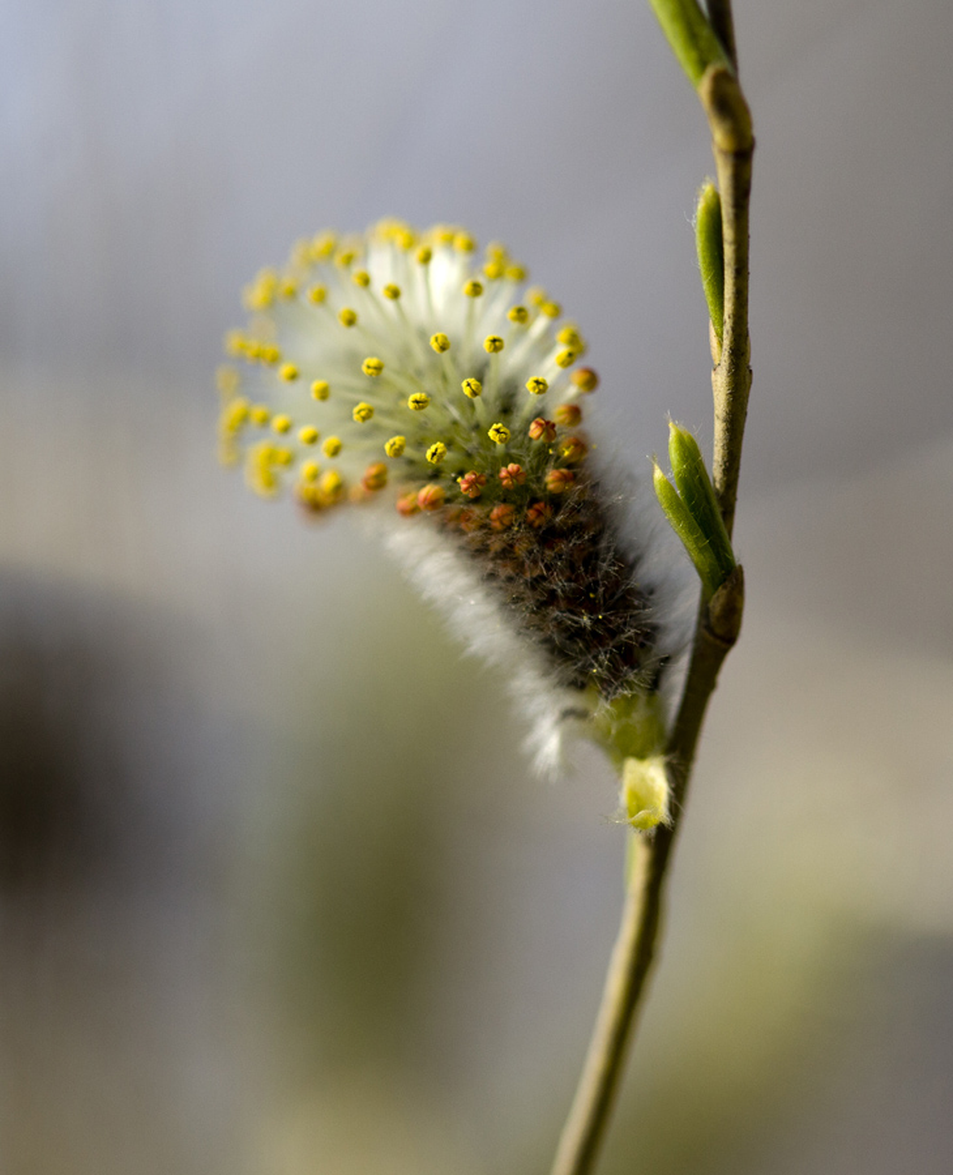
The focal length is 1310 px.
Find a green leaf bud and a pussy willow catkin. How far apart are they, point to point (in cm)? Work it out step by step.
Green leaf bud: at (710, 253), depth ≈ 5.3 cm
Pussy willow catkin: at (451, 448), depth ≈ 6.6 cm
Offset in the image plane ≈ 1.3 cm
Depth offset = 6.6 - 5.3 = 1.3 cm
Total distance = √(offset in the image plane² + depth offset²) = √(1.3² + 1.3²) = 1.8 cm
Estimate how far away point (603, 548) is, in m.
0.064
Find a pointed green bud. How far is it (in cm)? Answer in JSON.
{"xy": [700, 501], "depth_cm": 5.4}
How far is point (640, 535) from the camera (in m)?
0.065
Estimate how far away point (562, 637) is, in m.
0.064
